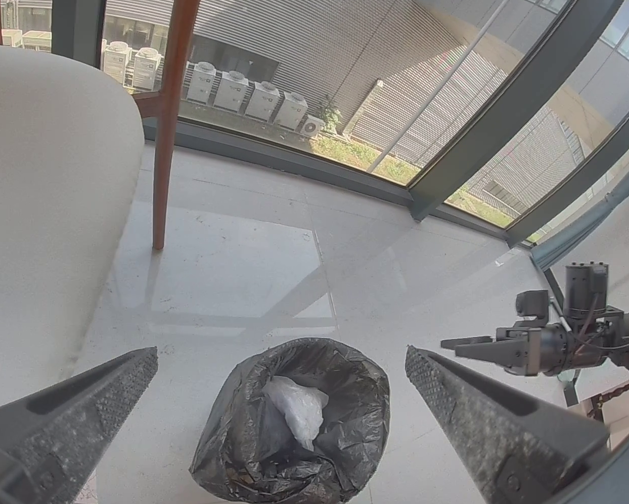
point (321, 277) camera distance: 82 cm
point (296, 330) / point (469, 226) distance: 160 cm
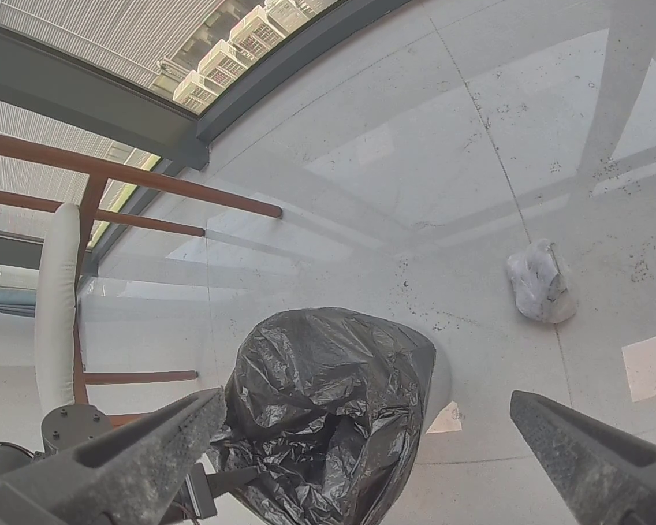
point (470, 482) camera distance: 38 cm
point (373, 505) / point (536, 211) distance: 42 cm
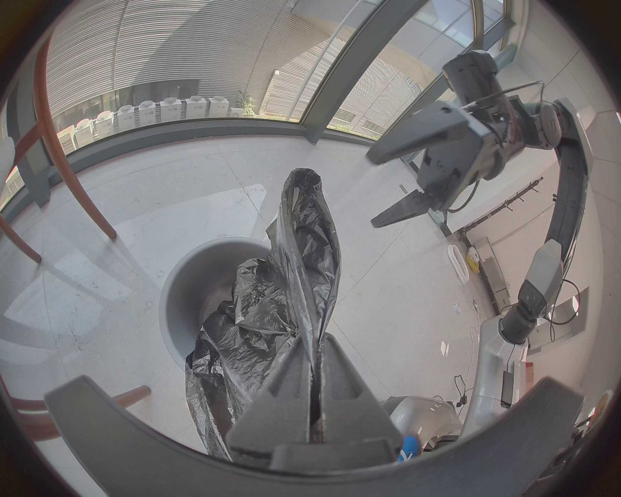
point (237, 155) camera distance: 71 cm
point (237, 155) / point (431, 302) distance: 140 cm
